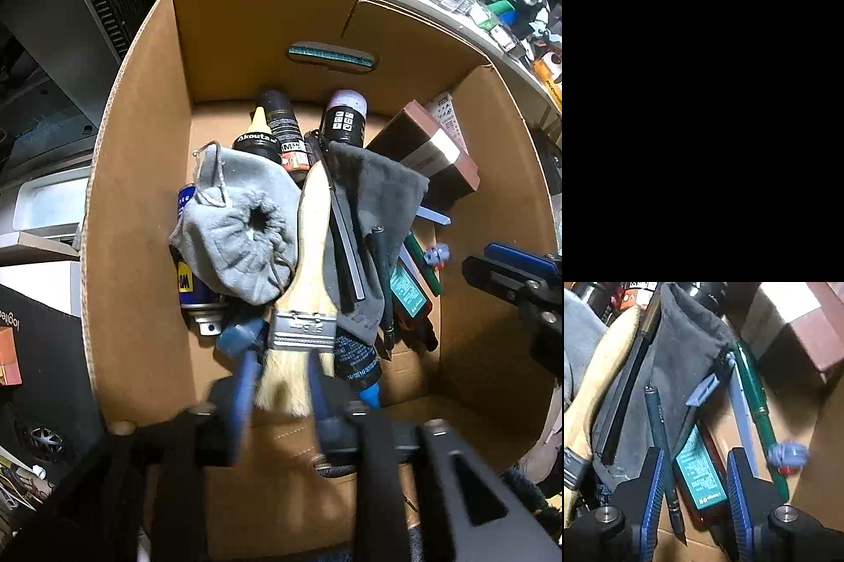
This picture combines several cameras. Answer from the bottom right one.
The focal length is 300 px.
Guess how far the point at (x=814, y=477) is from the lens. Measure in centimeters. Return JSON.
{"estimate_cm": 19.3}
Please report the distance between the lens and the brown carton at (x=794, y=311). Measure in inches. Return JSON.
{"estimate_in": 5.9}
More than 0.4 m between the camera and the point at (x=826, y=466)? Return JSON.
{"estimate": false}
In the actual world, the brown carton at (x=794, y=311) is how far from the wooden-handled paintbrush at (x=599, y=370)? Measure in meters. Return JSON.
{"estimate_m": 0.134}
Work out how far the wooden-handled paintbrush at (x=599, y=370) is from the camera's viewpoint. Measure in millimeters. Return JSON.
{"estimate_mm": 198}
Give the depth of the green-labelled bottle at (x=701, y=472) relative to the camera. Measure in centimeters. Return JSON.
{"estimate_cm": 20.9}
